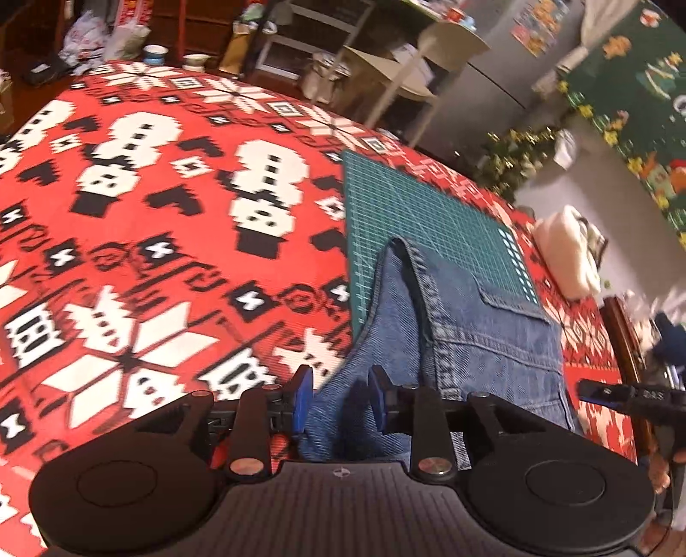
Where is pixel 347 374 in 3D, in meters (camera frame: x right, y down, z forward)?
(0.003, 0.044, 0.183)

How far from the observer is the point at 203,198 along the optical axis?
0.218 metres

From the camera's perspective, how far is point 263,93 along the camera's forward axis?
13.43 inches

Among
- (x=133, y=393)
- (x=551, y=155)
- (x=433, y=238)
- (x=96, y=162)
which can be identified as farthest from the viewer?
(x=551, y=155)

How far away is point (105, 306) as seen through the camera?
0.147 meters

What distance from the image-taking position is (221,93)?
0.304 m

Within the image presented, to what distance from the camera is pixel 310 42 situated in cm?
139.2

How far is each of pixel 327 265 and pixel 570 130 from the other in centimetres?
166.1

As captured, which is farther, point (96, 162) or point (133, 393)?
point (96, 162)

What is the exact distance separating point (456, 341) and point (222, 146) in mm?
261

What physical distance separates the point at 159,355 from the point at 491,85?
6.160 feet

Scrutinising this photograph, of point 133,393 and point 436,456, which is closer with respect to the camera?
point 436,456

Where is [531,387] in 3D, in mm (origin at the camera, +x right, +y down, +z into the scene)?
(164, 77, 236)

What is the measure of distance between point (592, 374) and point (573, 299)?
13.3cm

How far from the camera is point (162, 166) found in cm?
21.4

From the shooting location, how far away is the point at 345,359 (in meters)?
0.192

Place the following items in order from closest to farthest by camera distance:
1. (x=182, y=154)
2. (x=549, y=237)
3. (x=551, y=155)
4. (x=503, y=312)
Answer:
(x=182, y=154) < (x=503, y=312) < (x=549, y=237) < (x=551, y=155)

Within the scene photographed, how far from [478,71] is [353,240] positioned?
1.648 metres

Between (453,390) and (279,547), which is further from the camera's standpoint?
(453,390)

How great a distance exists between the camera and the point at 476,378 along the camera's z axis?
0.685 feet

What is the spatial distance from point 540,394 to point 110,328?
331mm

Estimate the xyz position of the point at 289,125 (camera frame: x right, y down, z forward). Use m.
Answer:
(-0.062, -0.200, 0.325)

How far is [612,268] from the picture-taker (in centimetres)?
99.0
